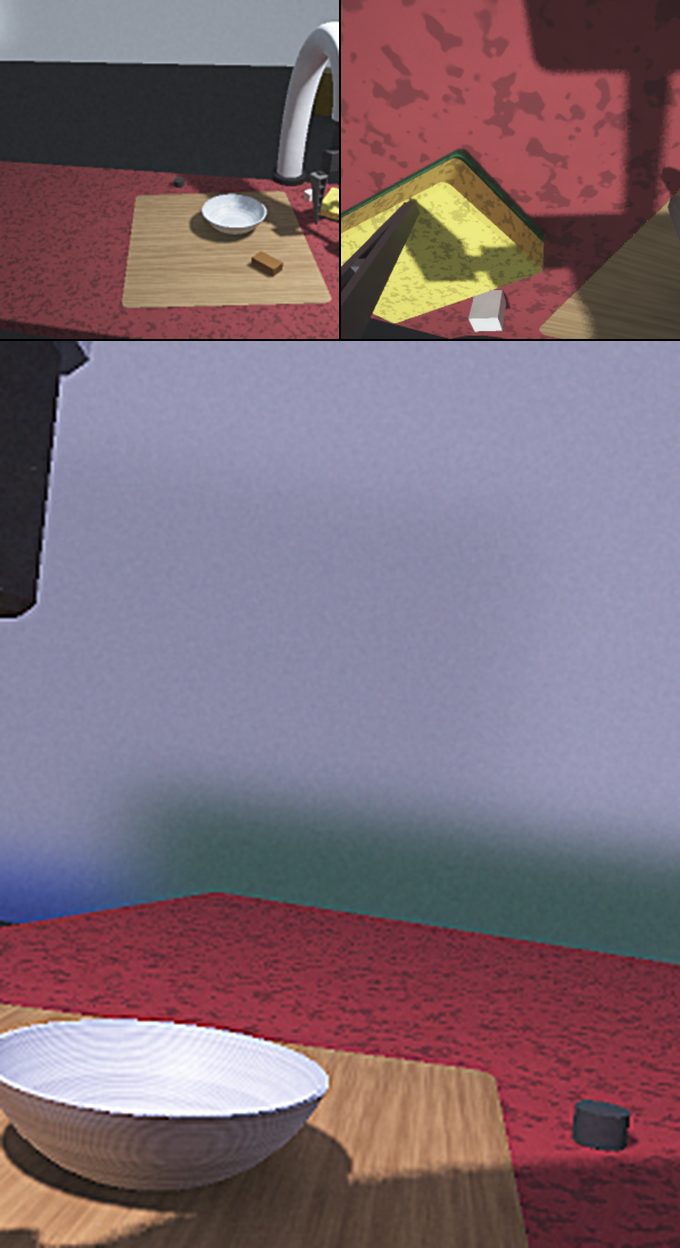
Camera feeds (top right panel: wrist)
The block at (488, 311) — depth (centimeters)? Looks like 20.3 centimeters.
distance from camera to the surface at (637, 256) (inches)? It's roughly 6.7 inches from the lens.
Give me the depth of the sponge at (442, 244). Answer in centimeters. Approximately 14.0 centimeters.
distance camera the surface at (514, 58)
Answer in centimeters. Around 10.7 centimeters.
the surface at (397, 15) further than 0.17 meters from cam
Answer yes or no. no
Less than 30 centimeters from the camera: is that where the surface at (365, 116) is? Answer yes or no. yes
